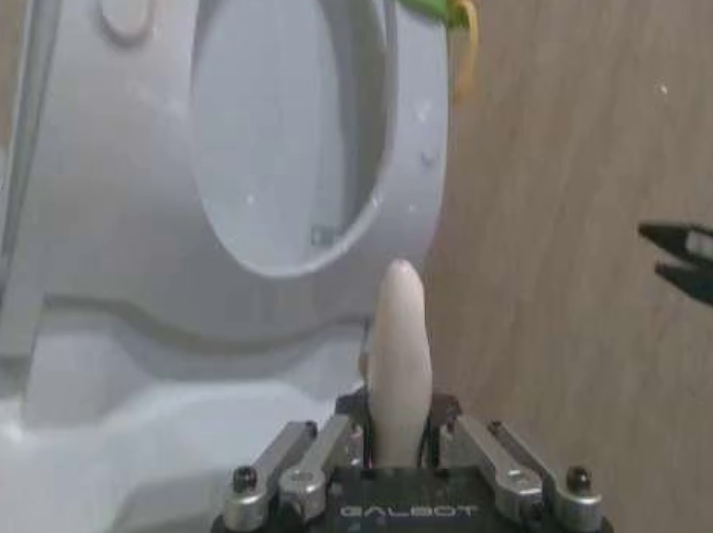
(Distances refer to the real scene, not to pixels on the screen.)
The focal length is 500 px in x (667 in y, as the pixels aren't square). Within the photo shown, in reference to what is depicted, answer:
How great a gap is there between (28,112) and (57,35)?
0.040 meters

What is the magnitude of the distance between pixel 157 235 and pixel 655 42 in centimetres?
64.8

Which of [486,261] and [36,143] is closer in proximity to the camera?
[36,143]

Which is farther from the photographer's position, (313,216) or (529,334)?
(529,334)

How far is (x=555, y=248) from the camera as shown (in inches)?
28.75

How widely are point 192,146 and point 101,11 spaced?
8.1 cm

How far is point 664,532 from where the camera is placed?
1.999 feet

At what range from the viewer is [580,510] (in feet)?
0.377

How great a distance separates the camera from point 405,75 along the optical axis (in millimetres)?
473

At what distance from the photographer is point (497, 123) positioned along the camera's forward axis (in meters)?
0.802

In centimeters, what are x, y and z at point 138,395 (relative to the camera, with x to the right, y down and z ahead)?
(-18.3, 8.2, 42.5)

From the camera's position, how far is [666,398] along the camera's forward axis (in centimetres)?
61.4

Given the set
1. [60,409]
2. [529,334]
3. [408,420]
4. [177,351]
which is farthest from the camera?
[529,334]

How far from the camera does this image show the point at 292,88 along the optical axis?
1.641 ft

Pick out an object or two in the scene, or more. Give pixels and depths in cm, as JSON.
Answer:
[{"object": "handle", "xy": [399, 333], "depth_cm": 16.7}]

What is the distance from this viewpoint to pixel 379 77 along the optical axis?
49.2cm

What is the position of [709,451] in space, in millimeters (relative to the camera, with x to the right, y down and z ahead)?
(426, 168, 578)

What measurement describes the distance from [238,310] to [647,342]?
0.523 m
